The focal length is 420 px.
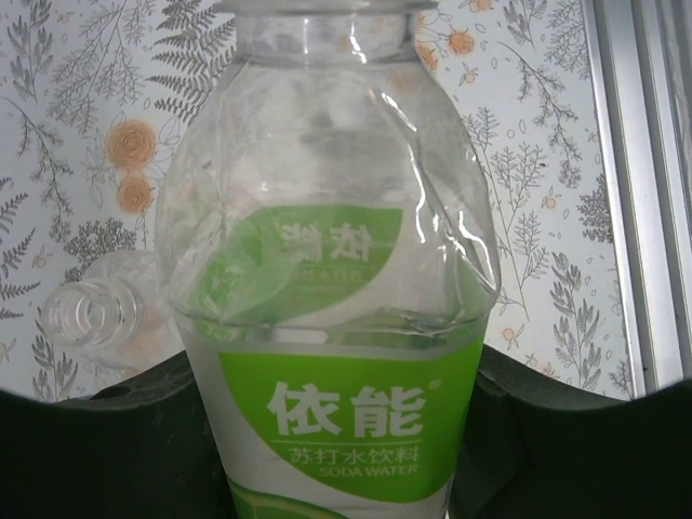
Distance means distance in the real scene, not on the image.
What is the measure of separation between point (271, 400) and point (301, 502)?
25 mm

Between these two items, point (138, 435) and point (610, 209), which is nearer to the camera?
point (138, 435)

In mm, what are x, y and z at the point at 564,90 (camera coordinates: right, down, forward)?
(177, -135, 334)

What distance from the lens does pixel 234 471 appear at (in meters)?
0.084

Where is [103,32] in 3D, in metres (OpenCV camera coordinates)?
(-0.196, -0.187, 0.344)

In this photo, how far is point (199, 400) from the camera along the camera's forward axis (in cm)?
7.9

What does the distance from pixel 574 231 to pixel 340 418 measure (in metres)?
0.318

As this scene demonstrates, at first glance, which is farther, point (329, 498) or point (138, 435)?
point (329, 498)

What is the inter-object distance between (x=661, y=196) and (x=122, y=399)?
0.392 m

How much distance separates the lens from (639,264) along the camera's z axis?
1.064ft

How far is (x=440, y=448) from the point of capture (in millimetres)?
80

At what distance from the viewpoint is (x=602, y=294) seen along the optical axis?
0.323m

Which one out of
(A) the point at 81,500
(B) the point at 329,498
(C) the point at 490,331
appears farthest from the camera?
(C) the point at 490,331

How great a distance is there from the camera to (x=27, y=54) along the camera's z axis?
344 millimetres

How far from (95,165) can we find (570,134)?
1.242 feet

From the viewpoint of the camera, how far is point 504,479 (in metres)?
0.065

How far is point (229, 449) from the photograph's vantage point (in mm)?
81
